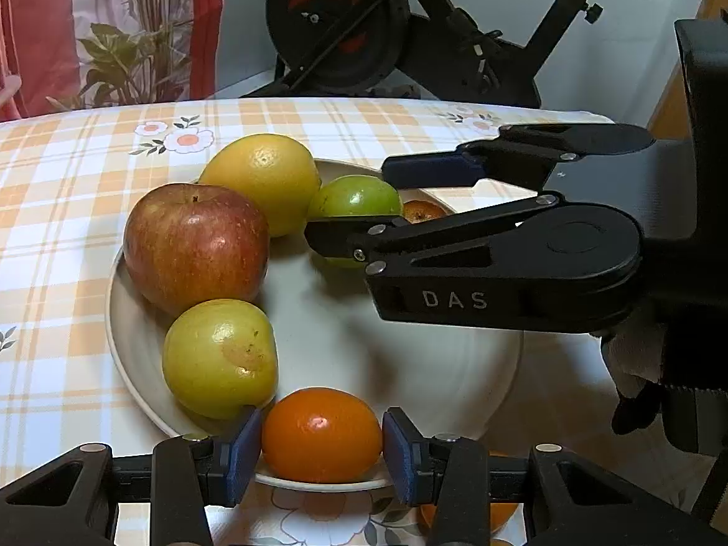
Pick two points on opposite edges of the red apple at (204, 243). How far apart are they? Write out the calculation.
Actual size ≈ 6.3 cm
Opposite edges: (124, 259), (268, 231)
Size in pixels = √((268 − 124)² + (259 − 231)²) = 147 px
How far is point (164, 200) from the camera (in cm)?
18.6
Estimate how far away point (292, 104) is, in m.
0.39
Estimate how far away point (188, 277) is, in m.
0.18
